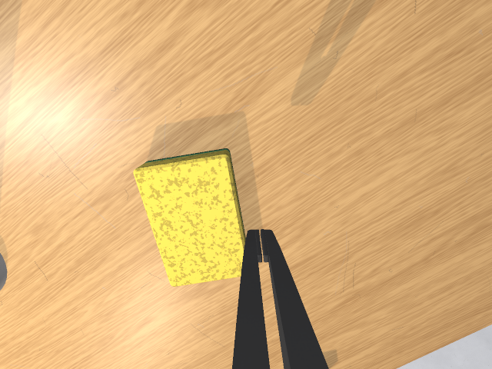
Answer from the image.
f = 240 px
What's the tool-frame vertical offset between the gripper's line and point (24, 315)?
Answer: 12.9 cm down
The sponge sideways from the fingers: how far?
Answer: 4.5 cm left
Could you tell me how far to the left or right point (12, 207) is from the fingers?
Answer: 20.0 cm left
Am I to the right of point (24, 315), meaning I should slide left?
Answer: yes
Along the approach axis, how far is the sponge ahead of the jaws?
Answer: 3.6 cm
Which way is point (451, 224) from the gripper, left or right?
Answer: right
